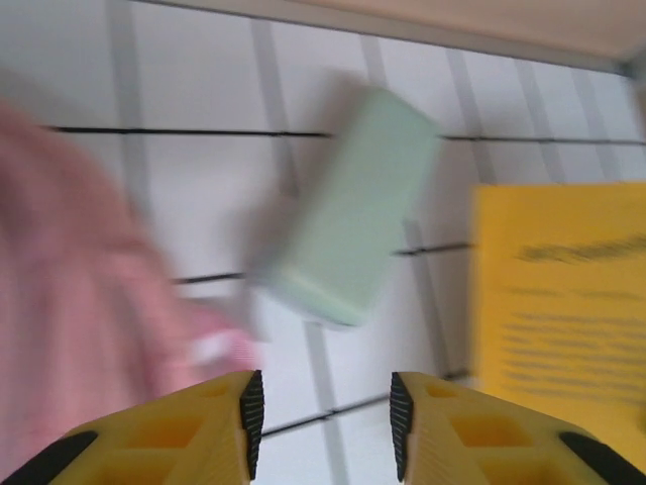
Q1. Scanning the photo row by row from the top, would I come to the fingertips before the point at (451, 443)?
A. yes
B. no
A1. A.

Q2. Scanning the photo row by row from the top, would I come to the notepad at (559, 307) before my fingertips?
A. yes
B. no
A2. A.

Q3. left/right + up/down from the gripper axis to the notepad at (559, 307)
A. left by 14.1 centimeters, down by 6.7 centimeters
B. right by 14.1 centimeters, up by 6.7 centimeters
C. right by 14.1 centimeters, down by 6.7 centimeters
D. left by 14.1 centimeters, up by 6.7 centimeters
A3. C.

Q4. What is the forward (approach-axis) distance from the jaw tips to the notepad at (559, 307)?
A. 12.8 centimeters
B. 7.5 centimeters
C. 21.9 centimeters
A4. A.

